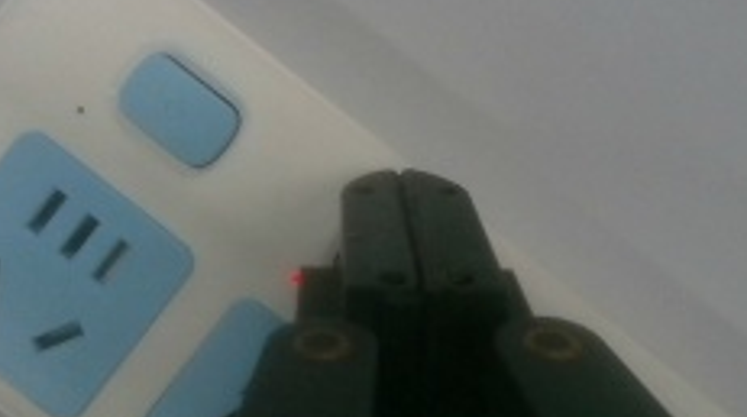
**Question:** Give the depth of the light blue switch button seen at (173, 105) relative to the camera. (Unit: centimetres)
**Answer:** 10.4

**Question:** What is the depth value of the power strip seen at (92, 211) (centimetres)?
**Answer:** 10.6

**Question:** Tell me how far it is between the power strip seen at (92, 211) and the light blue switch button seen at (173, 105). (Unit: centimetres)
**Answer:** 2.1

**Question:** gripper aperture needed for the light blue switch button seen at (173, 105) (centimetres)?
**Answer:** 1.2

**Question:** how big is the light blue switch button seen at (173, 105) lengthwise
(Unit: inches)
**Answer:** 0.7

